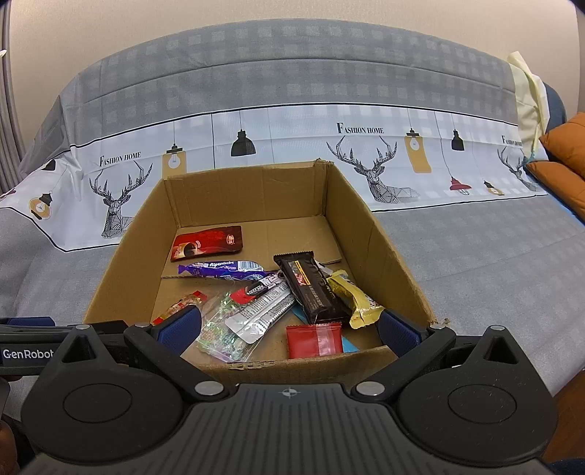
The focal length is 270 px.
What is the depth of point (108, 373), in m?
0.054
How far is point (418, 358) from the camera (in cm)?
6.8
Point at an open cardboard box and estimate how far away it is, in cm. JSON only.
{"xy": [369, 226], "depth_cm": 30.1}
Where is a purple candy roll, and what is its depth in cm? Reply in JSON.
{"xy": [220, 270], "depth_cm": 33.9}
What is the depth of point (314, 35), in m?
0.561
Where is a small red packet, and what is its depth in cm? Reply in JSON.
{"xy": [314, 339], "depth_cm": 26.7}
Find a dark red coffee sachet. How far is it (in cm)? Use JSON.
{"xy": [206, 242], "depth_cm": 42.2}
